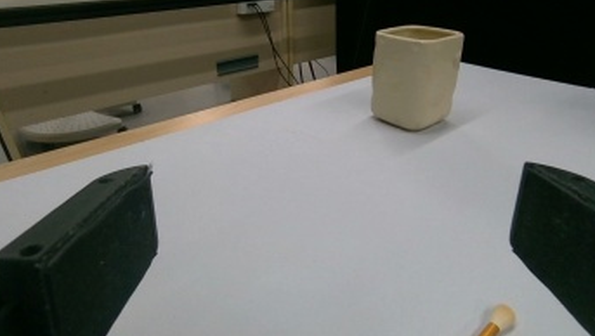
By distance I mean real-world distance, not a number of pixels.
The segment joining the spot at (x=529, y=70) and the spot at (x=174, y=28) has a length of 1.3 metres.
Of the two, the spot at (x=444, y=310) and the spot at (x=82, y=58), the farther is the spot at (x=82, y=58).
The camera is separated from the spot at (x=529, y=70) by 1.3 metres.
From where the picture was taken, the spot at (x=443, y=137) is about 0.4 metres away.
Looking through the camera, the spot at (x=257, y=90) is about 2.0 metres away.
The scene depth at the spot at (x=174, y=28) is 1.4 metres.
From the lens, the spot at (x=332, y=19) is about 1.8 metres away.
The distance of the spot at (x=257, y=90) from the spot at (x=82, y=58) is about 0.9 metres.
